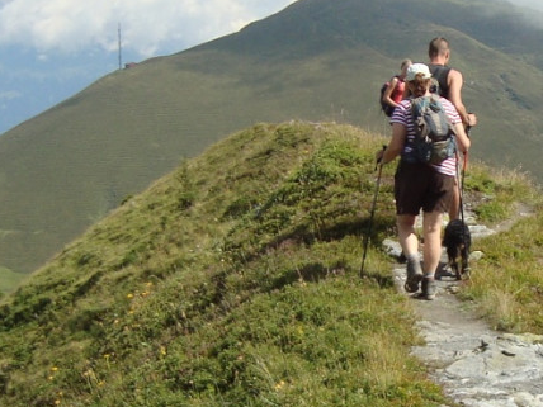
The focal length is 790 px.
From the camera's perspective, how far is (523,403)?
345 inches

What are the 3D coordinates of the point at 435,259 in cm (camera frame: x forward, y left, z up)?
(1160, -246, -84)

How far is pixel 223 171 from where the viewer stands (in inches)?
962

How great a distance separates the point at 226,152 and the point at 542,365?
721 inches

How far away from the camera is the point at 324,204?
53.6 feet

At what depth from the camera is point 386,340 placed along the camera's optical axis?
9.71 metres

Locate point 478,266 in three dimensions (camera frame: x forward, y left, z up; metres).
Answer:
(12.89, -3.47, -1.07)

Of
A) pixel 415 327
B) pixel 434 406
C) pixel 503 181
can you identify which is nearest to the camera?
pixel 434 406

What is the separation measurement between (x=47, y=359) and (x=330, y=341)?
9.81m

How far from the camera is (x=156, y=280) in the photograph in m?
18.3

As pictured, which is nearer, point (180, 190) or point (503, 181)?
point (503, 181)

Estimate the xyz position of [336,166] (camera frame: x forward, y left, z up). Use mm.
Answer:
(17891, -1500, 825)

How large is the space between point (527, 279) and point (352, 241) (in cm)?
309

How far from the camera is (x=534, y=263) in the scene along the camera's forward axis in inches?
523

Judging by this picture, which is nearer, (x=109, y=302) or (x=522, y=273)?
(x=522, y=273)

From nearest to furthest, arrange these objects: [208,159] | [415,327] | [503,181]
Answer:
[415,327] → [503,181] → [208,159]

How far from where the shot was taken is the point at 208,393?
1002 centimetres

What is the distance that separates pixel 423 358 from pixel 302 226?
6.03 metres

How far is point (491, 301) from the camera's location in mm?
11273

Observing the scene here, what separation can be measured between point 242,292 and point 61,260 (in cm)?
1378

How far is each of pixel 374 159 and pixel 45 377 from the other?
8418 mm

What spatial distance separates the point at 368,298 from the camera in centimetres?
1119

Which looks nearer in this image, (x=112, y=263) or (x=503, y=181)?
(x=503, y=181)
